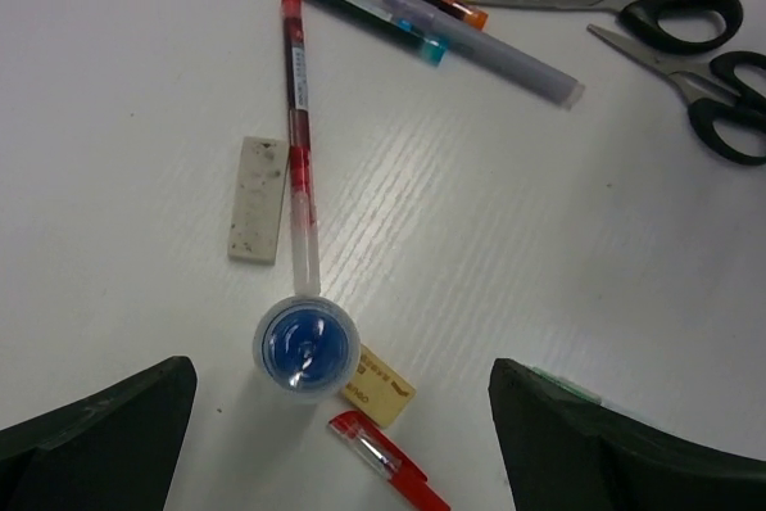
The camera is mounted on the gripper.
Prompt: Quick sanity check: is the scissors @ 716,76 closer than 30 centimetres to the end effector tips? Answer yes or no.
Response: Yes

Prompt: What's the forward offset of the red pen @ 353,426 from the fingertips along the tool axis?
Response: About 1.8 centimetres

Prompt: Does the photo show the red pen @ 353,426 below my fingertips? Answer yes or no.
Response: Yes

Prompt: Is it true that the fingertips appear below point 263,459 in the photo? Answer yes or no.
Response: No

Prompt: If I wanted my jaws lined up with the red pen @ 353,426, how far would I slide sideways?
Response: Right: 0.4 centimetres

